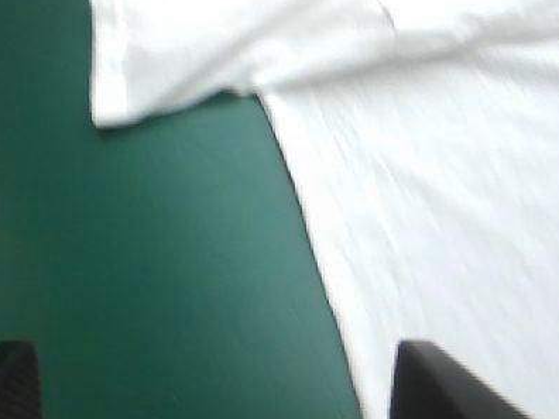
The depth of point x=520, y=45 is 0.41 m.
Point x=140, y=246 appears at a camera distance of 0.38 m.
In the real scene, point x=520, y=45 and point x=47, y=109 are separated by 0.27 m, point to point.
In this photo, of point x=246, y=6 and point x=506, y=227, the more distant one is point x=246, y=6.
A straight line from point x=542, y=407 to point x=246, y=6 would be 0.27 m long.
